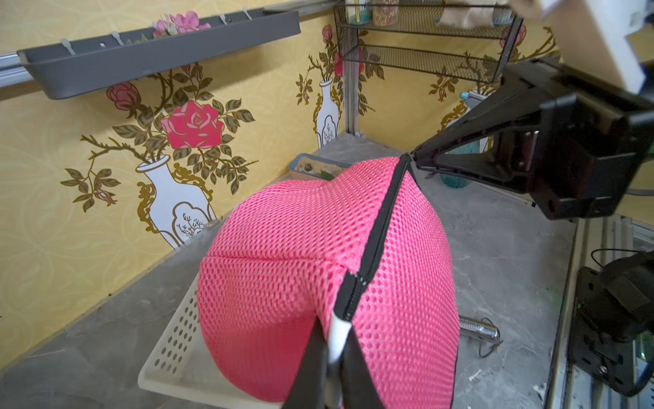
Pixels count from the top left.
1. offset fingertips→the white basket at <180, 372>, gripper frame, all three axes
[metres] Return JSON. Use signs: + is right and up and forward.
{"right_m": -0.250, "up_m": -0.332, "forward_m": 0.158}
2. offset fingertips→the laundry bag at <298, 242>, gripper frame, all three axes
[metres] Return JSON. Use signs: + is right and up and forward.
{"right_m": -0.016, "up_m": 0.015, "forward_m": 0.034}
